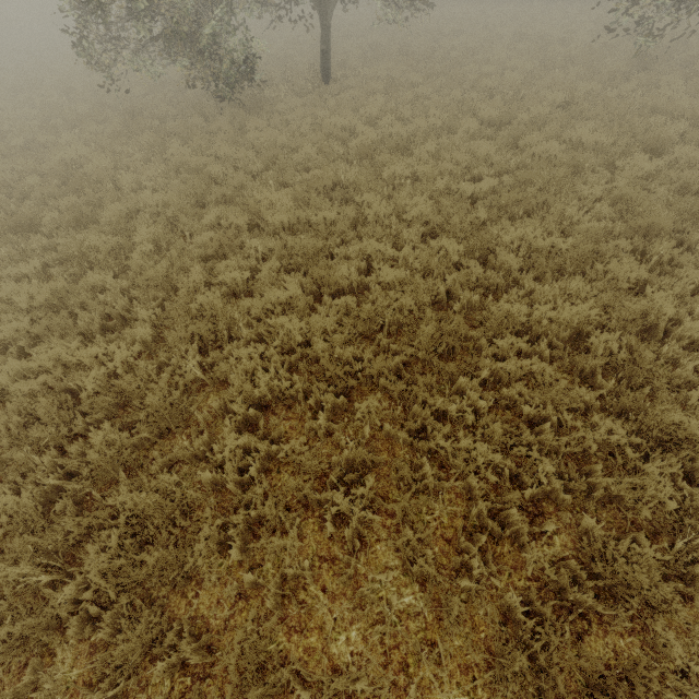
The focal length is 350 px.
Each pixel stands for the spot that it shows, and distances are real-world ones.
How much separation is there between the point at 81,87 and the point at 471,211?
20.4 m

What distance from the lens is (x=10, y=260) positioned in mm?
7492

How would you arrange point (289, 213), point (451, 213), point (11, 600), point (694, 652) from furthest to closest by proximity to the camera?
1. point (289, 213)
2. point (451, 213)
3. point (11, 600)
4. point (694, 652)

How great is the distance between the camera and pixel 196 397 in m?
5.05

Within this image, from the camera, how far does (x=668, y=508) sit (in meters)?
3.14

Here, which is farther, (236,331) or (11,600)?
(236,331)

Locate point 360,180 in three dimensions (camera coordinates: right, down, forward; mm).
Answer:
(253, -3723, 7711)

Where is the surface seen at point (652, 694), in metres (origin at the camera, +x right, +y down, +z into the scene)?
(2.32, 2.63, 2.67)

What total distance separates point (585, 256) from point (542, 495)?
13.0 ft

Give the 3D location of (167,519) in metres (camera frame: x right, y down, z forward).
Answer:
(-1.97, 1.84, 3.79)

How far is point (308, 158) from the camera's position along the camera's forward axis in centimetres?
978

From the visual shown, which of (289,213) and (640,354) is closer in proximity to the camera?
(640,354)

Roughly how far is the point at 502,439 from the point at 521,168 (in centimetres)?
764

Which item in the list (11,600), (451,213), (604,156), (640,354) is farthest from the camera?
(604,156)

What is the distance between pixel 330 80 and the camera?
45.3 ft

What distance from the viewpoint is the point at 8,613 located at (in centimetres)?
318

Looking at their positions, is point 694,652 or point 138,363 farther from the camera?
point 138,363

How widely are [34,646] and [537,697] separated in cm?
452

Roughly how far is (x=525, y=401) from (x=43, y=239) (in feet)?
33.5

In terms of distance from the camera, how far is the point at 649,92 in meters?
10.9

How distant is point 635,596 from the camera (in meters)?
2.89

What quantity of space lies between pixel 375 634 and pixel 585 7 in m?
33.7

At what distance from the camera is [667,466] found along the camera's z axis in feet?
11.8
